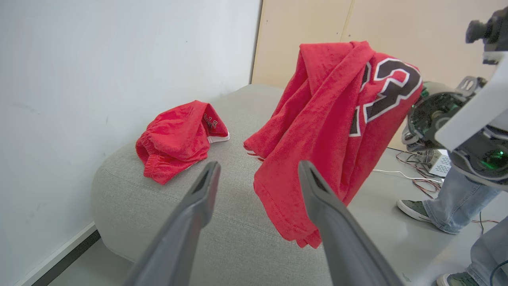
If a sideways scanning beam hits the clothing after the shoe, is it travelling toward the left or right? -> left
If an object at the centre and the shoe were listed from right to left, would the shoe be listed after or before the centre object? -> before
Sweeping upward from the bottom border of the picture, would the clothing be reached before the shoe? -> no
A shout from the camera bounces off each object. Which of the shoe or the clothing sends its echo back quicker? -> the clothing
